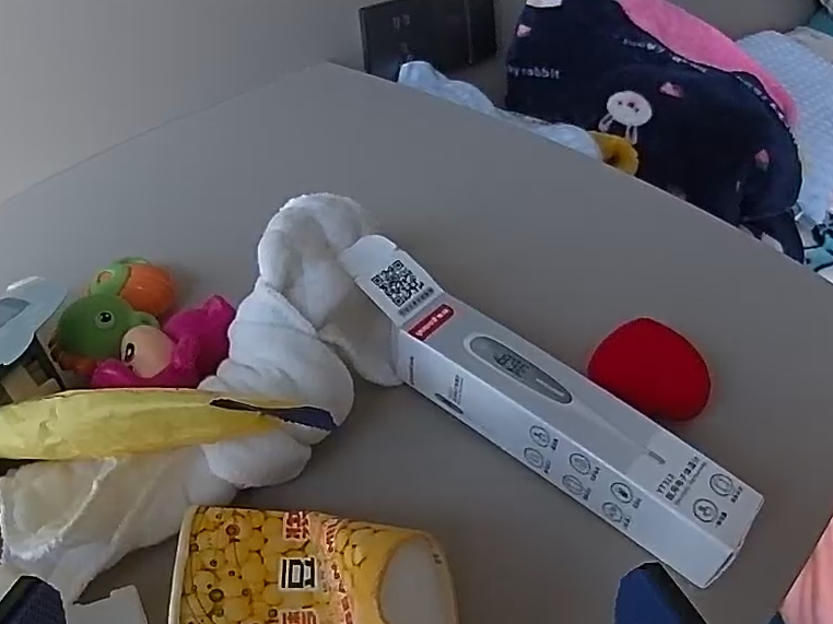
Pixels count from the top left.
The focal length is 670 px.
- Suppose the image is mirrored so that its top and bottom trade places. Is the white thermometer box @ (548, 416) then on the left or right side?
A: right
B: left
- A: right
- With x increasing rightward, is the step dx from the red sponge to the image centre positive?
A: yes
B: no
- B: no
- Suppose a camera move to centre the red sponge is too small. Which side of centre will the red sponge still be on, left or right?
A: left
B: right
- B: right
